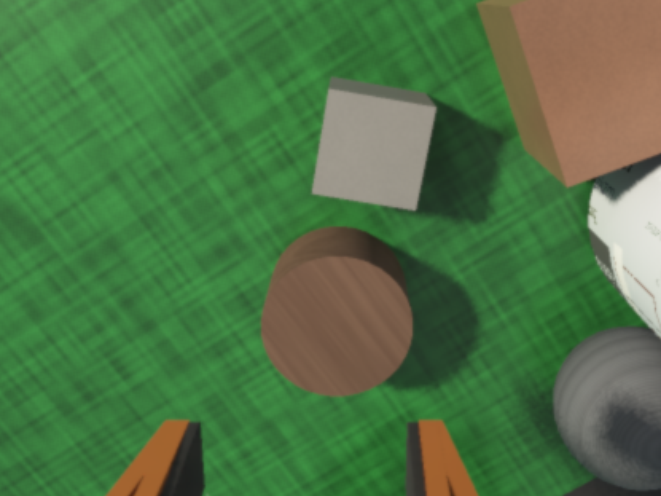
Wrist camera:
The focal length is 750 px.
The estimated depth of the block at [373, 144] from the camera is 17.6 centimeters.
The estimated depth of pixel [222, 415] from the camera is 23.1 centimeters.
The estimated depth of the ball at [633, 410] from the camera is 18.3 centimeters.
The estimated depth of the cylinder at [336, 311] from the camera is 19.2 centimeters.
